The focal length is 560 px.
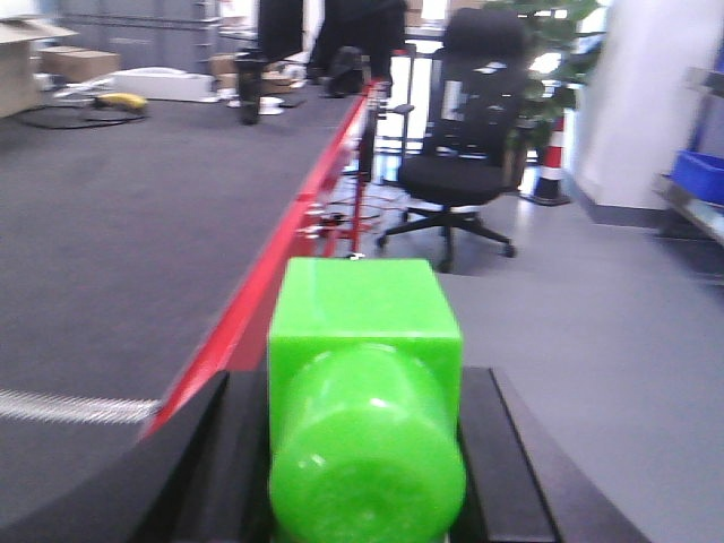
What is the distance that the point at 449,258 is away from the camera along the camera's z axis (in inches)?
92.40

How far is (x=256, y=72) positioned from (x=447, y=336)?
1471mm

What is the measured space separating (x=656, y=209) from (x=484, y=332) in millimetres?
1478

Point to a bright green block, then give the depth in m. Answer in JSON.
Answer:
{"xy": [364, 375], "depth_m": 0.082}

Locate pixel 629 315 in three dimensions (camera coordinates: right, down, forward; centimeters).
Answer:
(105.6, 25.4, 210.8)

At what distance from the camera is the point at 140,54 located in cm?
207.4

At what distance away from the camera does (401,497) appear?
0.077 m

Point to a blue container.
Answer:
(700, 177)

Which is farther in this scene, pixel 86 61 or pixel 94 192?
pixel 86 61

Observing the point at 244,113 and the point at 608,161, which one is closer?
the point at 244,113

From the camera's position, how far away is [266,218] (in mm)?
1009

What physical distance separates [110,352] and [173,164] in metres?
0.732

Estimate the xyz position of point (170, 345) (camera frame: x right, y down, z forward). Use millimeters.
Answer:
(-201, 112, 638)

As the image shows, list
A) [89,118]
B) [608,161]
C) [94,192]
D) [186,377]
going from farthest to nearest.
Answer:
1. [608,161]
2. [89,118]
3. [94,192]
4. [186,377]

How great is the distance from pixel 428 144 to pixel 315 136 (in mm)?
1263

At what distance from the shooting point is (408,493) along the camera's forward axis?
0.252ft

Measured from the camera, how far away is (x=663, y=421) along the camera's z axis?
157.8cm

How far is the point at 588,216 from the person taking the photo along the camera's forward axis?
298.3cm

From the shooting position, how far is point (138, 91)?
5.645 ft

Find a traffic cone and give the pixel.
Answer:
(554, 170)
